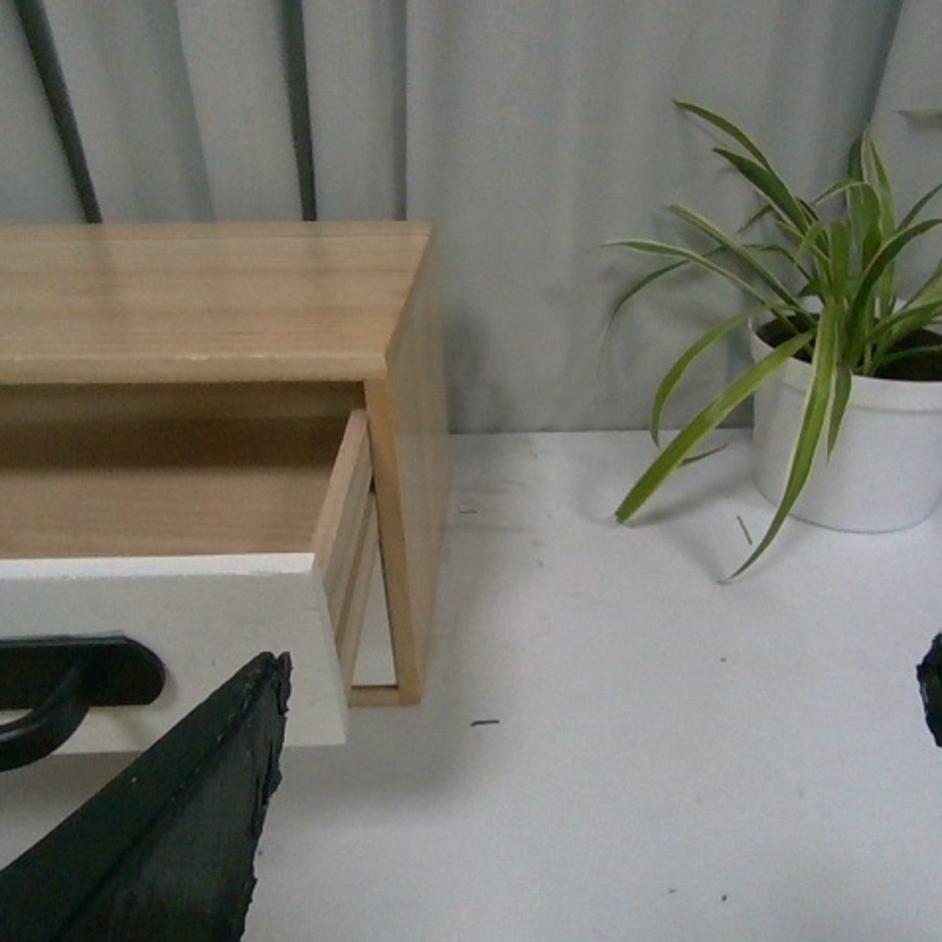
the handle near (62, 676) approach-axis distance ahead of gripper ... 9 centimetres.
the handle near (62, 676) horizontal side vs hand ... Left.
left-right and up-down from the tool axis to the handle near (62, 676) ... Left: 14 centimetres, down: 9 centimetres.
